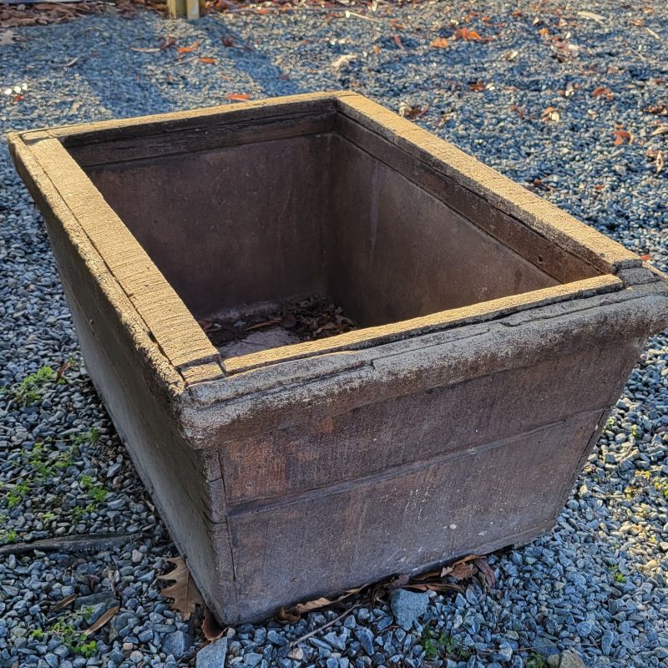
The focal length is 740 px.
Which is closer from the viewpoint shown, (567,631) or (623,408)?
(567,631)

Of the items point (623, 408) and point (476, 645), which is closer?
point (476, 645)

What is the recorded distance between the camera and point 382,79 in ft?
21.4

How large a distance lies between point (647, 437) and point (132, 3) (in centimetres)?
700

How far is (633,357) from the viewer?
6.90 feet

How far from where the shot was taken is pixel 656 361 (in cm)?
352

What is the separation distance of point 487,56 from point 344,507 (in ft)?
20.1

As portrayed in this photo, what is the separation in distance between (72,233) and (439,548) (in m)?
1.48

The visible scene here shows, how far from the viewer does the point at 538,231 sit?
2.27 meters

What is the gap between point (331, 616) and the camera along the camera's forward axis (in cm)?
225

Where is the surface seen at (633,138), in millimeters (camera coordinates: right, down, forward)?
(2296, -1502, 5680)

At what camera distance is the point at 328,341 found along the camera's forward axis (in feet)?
5.59

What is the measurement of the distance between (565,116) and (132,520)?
4932 millimetres

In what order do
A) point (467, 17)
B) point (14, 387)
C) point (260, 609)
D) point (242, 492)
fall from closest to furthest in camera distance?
point (242, 492) → point (260, 609) → point (14, 387) → point (467, 17)

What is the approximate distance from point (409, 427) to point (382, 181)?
1.46m

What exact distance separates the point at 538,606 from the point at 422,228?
1.43 metres

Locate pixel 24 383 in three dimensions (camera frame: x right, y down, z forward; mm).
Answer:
(-1339, 215, 3205)

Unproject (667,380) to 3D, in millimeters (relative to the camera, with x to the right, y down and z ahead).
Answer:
(1534, 213, 3404)

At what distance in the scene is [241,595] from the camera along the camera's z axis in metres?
2.12

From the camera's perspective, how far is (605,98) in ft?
20.6

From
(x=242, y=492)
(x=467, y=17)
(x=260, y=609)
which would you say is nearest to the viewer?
(x=242, y=492)

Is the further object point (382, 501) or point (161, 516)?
point (161, 516)

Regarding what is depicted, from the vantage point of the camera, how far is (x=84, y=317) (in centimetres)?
264
